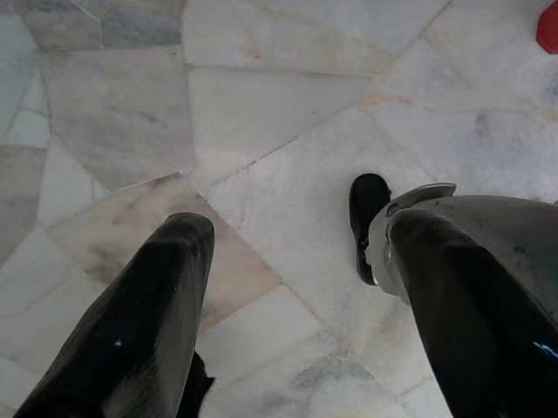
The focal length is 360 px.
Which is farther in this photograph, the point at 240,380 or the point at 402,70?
the point at 240,380

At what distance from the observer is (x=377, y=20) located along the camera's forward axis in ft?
1.939

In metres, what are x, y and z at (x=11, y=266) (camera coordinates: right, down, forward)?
(-0.579, 0.120, 0.750)

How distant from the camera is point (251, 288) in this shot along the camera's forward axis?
66.6 centimetres

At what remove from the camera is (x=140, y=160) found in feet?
2.229

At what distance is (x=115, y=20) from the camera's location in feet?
2.177

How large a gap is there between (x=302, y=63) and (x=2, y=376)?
0.925 m

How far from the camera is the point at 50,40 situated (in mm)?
690

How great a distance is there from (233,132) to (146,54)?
0.733 feet

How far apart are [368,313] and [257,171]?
0.324 meters

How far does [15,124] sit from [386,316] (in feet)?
2.691

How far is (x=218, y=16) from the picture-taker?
0.631m

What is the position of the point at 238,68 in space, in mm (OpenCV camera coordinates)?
(-81, -253, 634)

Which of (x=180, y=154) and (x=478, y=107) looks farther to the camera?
(x=180, y=154)

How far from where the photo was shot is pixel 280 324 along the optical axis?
663 mm

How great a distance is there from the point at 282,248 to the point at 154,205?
10.22 inches

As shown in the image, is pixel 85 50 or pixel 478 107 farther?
pixel 85 50

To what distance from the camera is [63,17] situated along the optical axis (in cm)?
68.1

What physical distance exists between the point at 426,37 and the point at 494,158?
0.231 metres

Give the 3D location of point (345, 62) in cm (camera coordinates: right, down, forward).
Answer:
(10.6, -25.2, 60.5)

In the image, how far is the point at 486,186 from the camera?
0.592 metres
